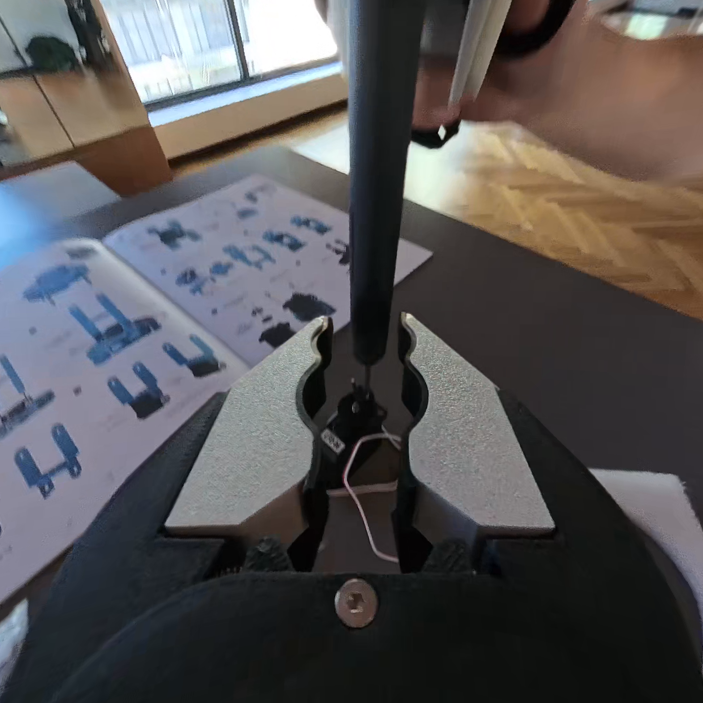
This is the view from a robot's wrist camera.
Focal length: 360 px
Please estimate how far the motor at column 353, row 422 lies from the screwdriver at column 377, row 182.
5.1 inches
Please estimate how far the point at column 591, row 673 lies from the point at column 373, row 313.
4.4 inches
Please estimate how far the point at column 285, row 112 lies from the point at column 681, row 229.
129.4 inches
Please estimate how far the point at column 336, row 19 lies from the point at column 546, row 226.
100.6 inches
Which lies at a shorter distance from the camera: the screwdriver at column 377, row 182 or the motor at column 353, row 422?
The screwdriver
